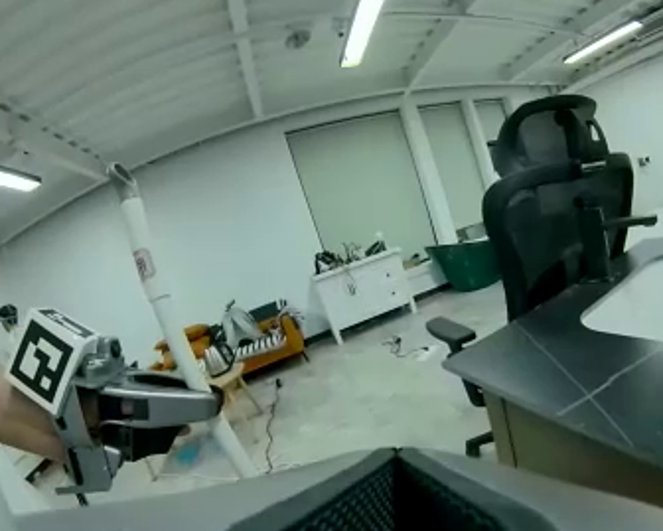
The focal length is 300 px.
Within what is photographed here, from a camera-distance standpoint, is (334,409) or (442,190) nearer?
(334,409)

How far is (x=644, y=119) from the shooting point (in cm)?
269.8

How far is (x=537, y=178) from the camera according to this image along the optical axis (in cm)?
48.9

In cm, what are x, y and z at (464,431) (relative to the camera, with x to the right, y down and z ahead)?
(59.0, 77.0, 115.6)

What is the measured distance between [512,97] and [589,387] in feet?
17.439

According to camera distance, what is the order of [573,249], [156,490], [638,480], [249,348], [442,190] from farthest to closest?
[442,190], [249,348], [156,490], [573,249], [638,480]

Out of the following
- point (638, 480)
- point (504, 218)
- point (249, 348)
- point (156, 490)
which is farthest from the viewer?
point (249, 348)

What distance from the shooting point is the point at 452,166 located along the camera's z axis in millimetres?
3864

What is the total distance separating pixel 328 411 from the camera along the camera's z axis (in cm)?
186.1

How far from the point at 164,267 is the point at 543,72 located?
5.860 metres

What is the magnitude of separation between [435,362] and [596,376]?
1872mm

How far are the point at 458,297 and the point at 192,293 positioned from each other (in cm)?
305.8

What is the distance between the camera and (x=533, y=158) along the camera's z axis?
538 mm

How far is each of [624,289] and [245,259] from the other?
3.427m

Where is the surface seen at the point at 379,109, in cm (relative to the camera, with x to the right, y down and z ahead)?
(55.7, -204.7, 369.8)

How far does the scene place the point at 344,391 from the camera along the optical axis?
206.0cm

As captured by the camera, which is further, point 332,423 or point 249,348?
point 249,348

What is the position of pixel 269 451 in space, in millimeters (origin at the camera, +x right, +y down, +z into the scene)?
(-419, 1098, 1638)

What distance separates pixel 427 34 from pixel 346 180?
74.32 inches

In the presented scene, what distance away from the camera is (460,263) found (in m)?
3.181

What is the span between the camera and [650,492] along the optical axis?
13.9cm

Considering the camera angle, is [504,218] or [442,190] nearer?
[504,218]

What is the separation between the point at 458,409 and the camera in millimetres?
1335
